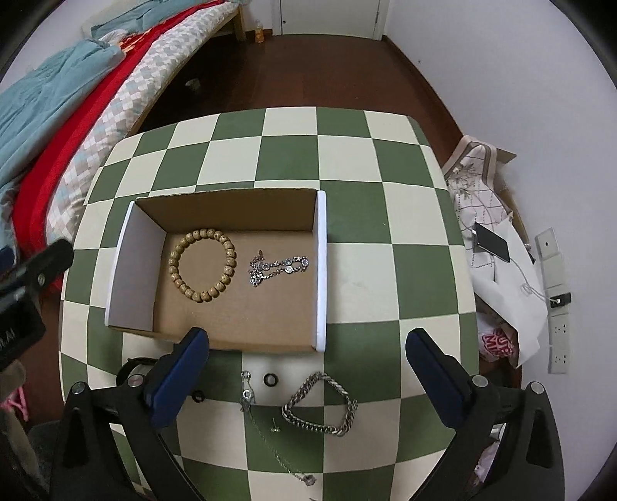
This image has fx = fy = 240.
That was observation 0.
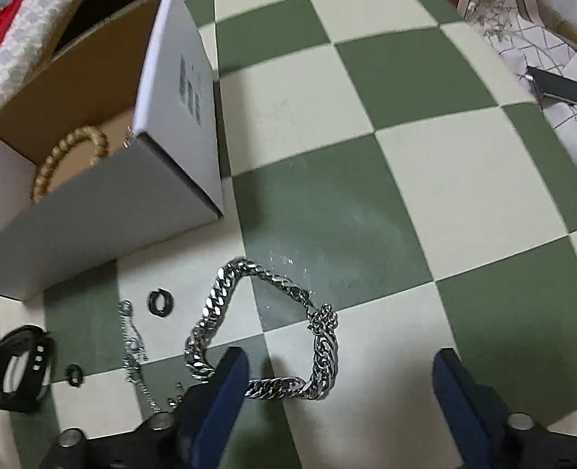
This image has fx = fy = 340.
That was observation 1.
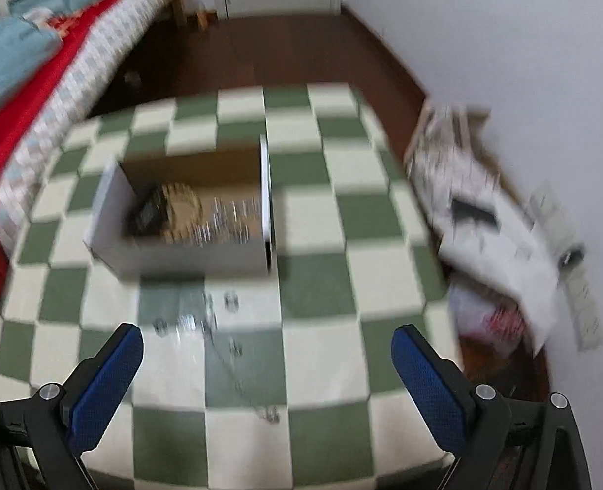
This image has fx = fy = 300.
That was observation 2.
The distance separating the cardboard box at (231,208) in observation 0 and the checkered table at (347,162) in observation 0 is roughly 0.159 m.
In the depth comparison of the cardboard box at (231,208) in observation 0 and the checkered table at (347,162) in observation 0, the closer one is the cardboard box.
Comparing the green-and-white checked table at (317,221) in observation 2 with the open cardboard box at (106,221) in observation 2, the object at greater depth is the green-and-white checked table.
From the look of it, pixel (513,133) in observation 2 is 0.704 m from the camera.
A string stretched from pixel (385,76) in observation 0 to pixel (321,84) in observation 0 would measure 0.467 m.
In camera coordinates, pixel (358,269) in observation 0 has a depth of 0.234 m.
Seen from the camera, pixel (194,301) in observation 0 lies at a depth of 0.220 m.
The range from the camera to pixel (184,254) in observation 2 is 0.268 m.
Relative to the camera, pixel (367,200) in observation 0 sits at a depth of 0.260 m.
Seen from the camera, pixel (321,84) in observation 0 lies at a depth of 1.015 m.
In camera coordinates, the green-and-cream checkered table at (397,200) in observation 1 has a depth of 0.148 m.
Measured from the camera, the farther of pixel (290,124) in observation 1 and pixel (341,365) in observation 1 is pixel (290,124) in observation 1.
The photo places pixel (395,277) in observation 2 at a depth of 0.319 m.
